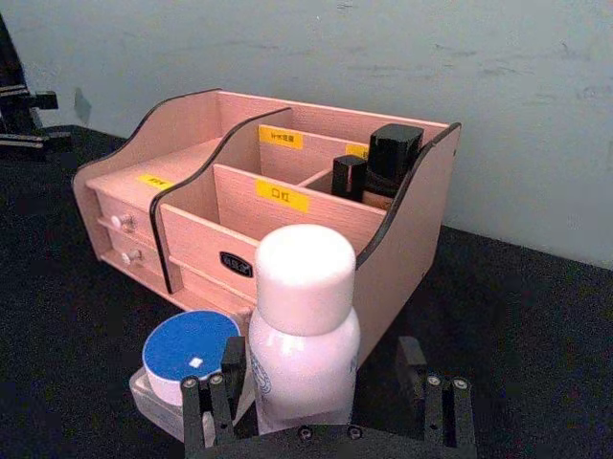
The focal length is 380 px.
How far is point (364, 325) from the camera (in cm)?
24.3
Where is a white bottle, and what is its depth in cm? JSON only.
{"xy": [303, 327], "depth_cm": 12.7}
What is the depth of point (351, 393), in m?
0.154
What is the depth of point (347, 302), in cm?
13.1
